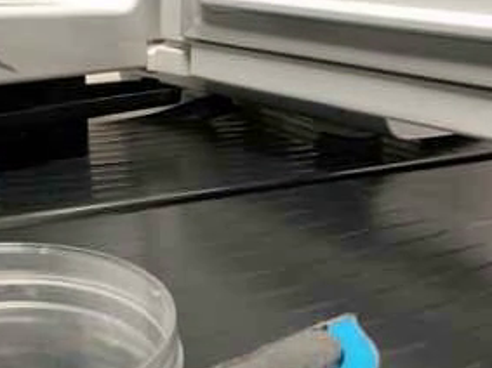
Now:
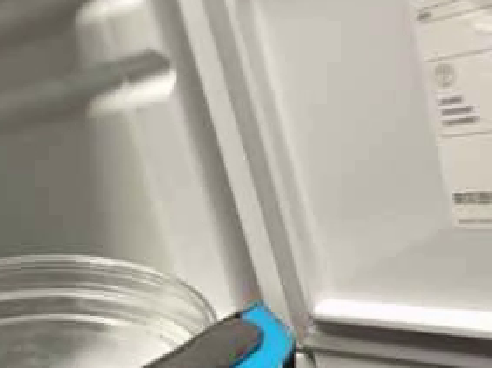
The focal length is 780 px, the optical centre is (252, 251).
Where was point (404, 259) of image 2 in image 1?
out of view
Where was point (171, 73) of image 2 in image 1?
out of view
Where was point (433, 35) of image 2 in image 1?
out of view
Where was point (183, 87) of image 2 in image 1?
out of view
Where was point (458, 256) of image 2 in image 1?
out of view
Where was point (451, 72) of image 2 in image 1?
out of view
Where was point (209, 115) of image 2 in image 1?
out of view
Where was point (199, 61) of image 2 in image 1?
out of view
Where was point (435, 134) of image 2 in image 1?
out of view
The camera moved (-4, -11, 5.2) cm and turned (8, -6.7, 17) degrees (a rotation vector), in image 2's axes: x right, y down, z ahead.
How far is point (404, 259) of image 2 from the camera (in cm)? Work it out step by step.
Match in image 1: out of view, so can't triangulate
Depth by eye ≈ 35.9 cm
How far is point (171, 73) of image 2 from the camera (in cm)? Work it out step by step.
Match in image 1: out of view, so can't triangulate
Depth by eye ≈ 41.1 cm
